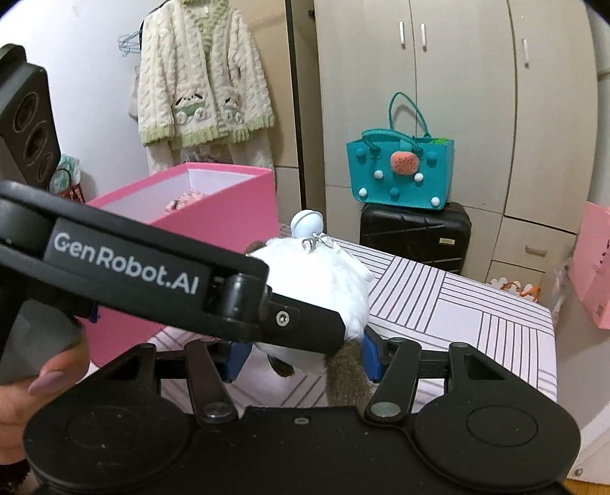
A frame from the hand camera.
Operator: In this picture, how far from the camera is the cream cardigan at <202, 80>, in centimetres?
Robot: The cream cardigan at <202, 80> sits about 83.1 cm away.
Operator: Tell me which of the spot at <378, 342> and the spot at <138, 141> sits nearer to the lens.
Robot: That's the spot at <378, 342>.
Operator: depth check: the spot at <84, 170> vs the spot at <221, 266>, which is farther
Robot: The spot at <84, 170> is the farther one.
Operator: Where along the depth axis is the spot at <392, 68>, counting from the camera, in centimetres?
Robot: Looks like 75.0 cm.
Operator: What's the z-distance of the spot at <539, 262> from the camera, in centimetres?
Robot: 80.6 cm or so.
